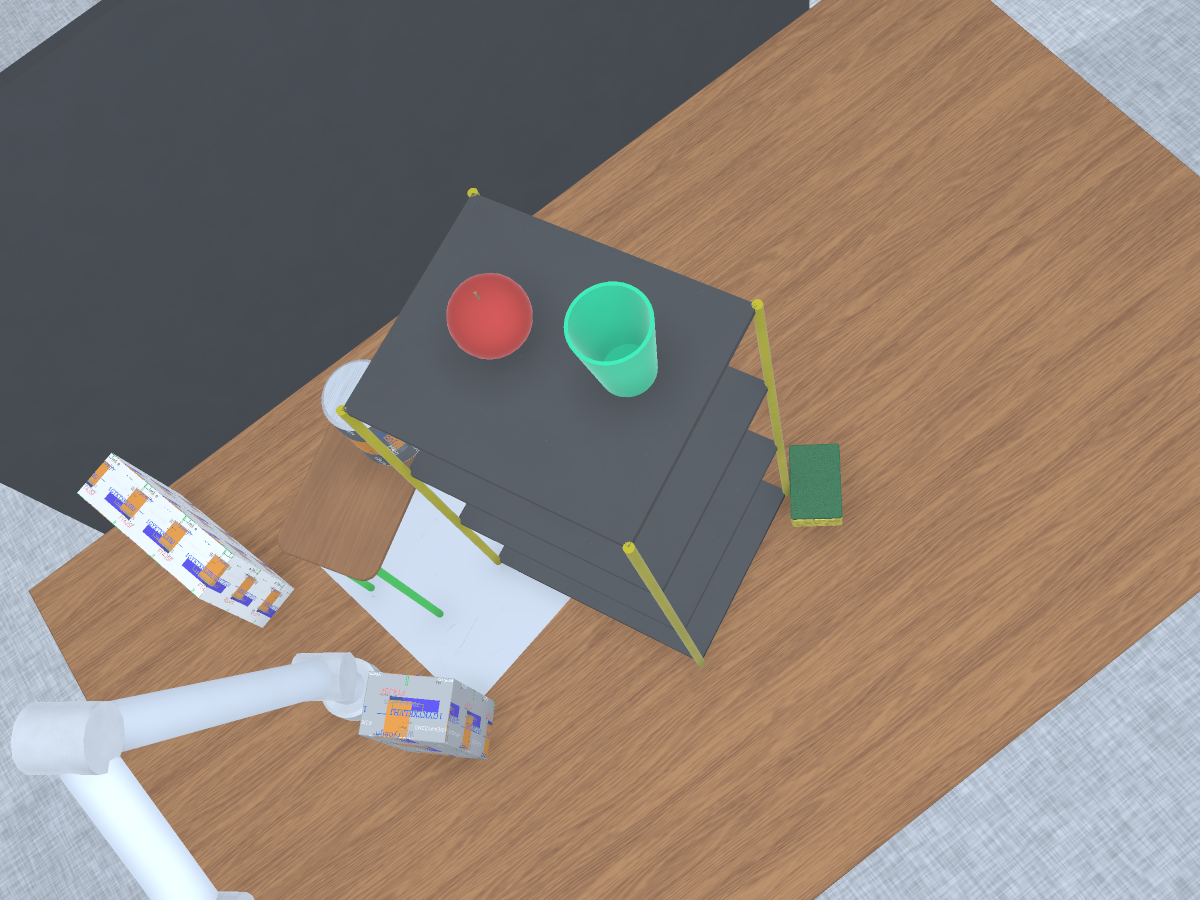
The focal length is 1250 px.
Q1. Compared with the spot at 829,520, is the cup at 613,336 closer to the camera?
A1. yes

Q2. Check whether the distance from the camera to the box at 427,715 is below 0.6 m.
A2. no

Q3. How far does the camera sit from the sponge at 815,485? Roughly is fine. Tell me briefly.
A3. The sponge at 815,485 sits about 1.4 m away.

